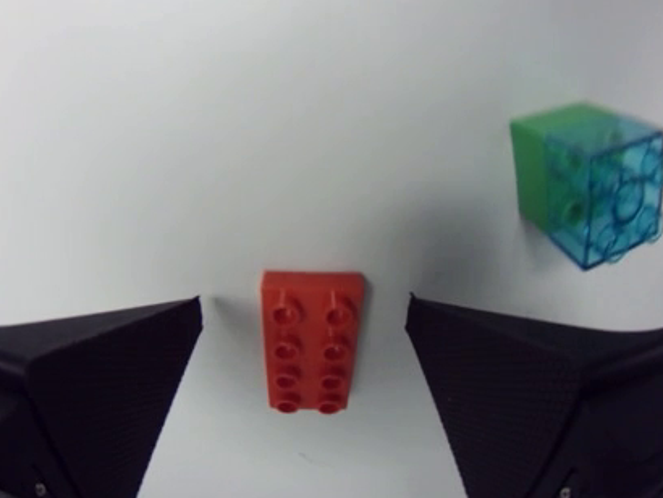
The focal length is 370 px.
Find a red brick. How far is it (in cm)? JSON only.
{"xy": [314, 338], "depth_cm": 11.3}
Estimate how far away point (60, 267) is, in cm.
11.8
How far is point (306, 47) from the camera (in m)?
0.087
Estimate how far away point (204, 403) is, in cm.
14.6
